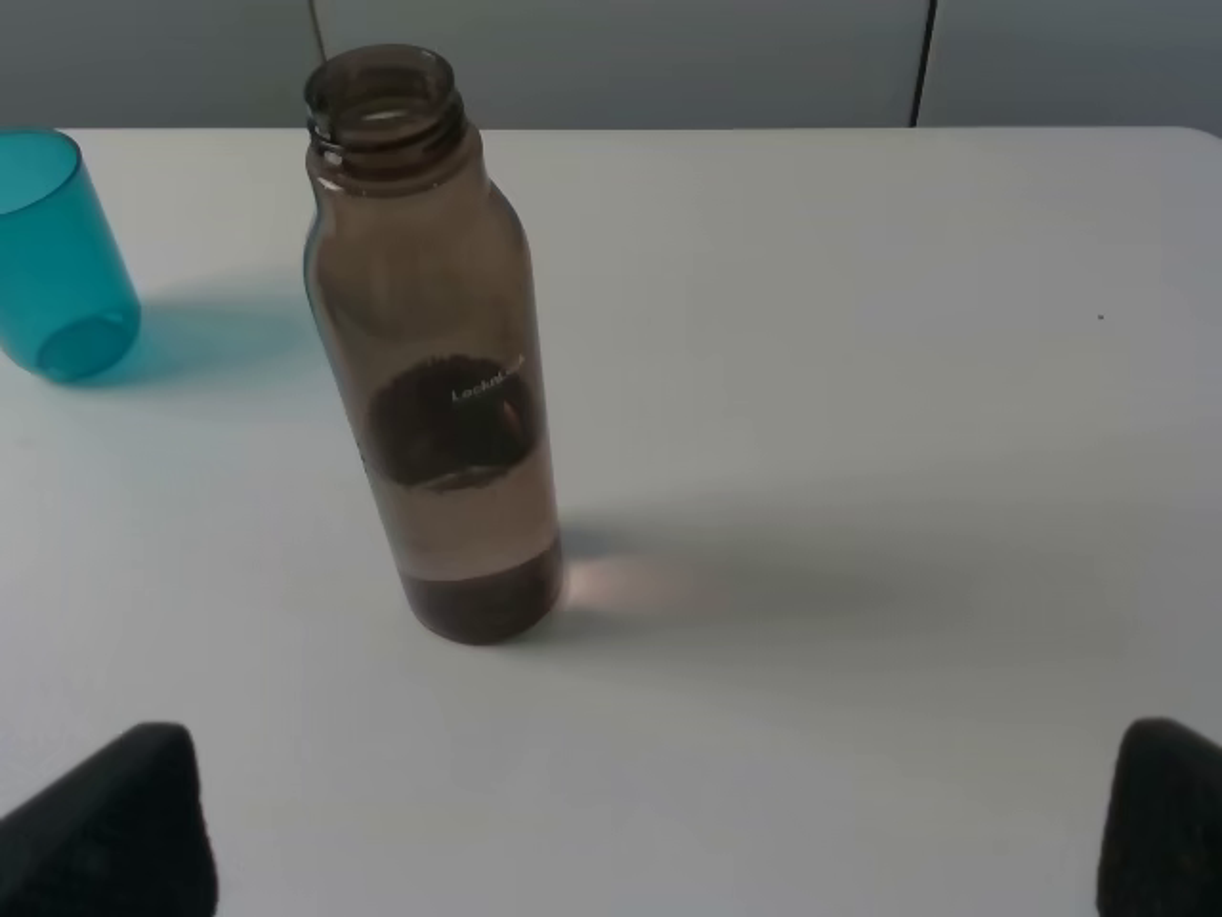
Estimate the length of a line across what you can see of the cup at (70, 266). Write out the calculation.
Physical size ≈ 11.2 cm
Edges: (70, 140), (70, 383)
Size in pixels = 383 − 140 = 243 px
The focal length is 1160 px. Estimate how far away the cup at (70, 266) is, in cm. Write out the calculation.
Distance = focal length × physical size / size in pixels = 1160 × 11.2 / 243 = 53.5 cm
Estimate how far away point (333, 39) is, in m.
0.785
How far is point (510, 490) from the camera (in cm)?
40.1
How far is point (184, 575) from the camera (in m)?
0.479
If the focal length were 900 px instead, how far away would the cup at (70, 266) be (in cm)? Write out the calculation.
Distance = focal length × physical size / size in pixels = 900 × 11.2 / 243 = 41.5 cm
